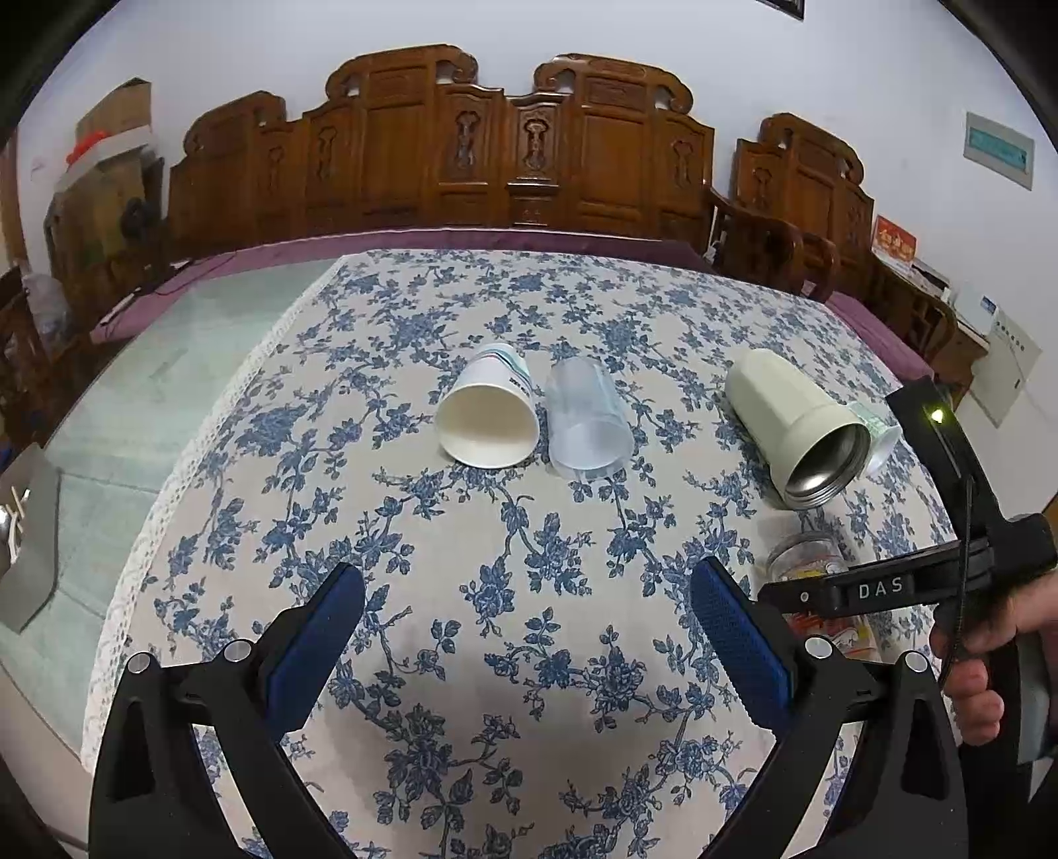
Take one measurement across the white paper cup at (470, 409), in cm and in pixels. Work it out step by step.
True size ≈ 6.5 cm
Opposite edges: (436, 415), (532, 399)
Size in the image = sqrt((532 - 436)^2 + (415 - 399)^2) = 97 px
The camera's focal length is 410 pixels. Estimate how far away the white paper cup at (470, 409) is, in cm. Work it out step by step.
Distance from the camera = focal length * true size / size in the image = 410 * 6.5 / 97 = 27.5 cm
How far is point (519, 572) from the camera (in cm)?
23.5
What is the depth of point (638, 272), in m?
0.61
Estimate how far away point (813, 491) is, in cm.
28.1
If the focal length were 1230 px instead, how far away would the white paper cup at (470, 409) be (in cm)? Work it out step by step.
Distance from the camera = focal length * true size / size in the image = 1230 * 6.5 / 97 = 82.4 cm
